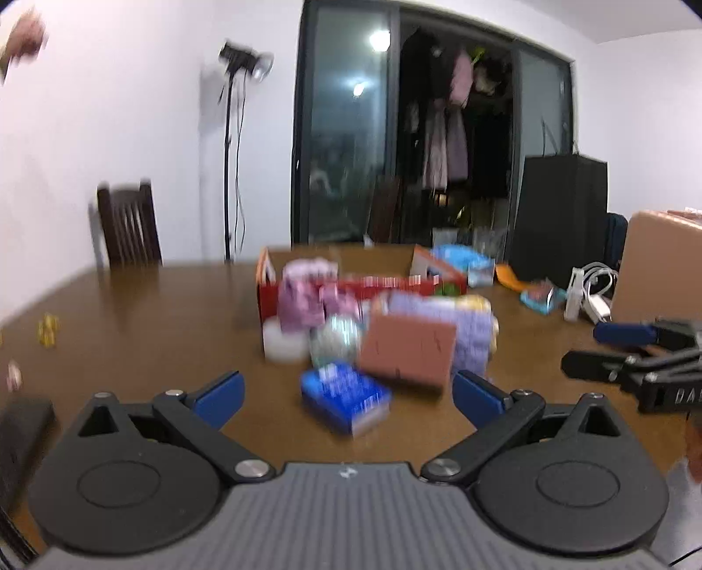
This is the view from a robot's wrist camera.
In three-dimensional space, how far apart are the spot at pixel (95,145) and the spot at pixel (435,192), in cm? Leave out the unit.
334
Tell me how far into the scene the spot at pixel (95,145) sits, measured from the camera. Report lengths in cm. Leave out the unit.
68
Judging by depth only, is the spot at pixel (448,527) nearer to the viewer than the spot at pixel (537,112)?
yes
